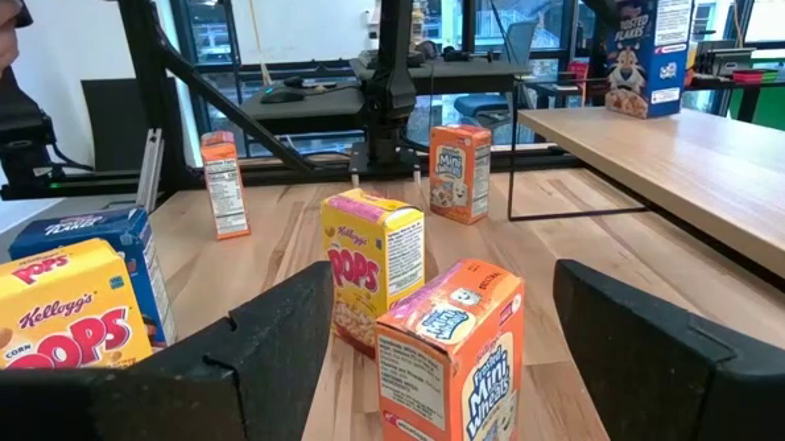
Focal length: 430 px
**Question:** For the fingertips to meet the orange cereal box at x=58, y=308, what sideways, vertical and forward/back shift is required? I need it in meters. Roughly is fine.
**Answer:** left 0.21, down 0.08 and forward 0.11

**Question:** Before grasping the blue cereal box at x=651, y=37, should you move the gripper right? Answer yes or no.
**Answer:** Yes.

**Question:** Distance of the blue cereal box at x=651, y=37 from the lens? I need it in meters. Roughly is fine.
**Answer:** 0.43

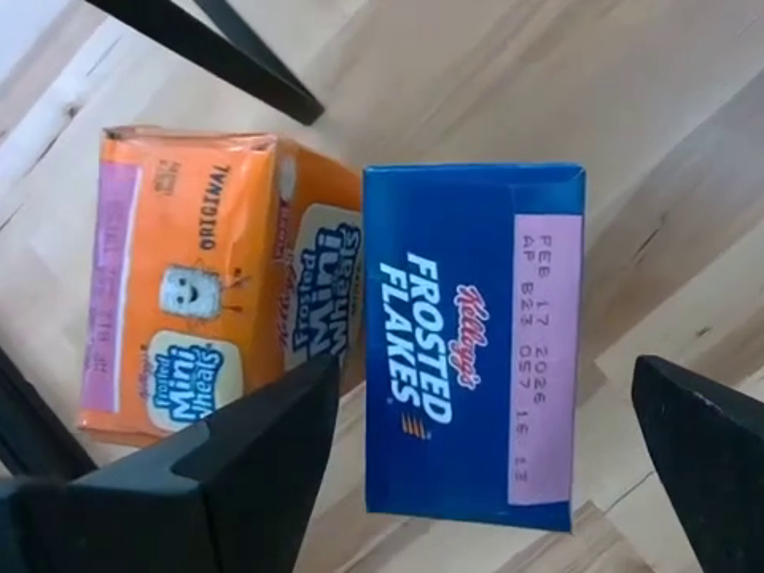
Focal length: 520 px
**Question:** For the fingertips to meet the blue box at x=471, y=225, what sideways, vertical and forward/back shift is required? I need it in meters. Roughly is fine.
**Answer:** left 0.01, up 0.03 and back 0.00

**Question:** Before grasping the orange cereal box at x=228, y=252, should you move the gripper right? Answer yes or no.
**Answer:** No.

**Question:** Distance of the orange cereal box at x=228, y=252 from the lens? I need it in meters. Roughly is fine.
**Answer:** 0.10

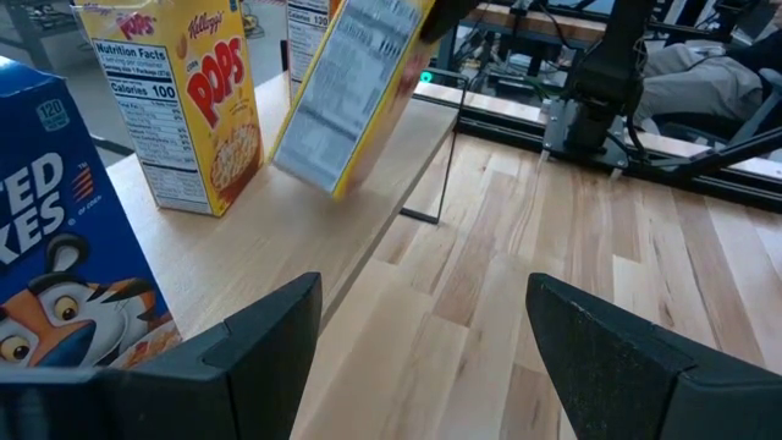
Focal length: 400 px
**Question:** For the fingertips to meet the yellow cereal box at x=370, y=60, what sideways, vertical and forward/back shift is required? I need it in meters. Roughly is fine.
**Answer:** left 0.02, up 0.06 and forward 0.10

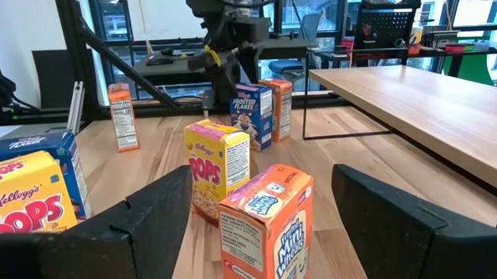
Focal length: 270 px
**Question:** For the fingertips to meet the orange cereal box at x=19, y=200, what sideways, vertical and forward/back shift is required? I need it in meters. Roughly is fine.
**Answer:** left 0.21, down 0.09 and forward 0.11

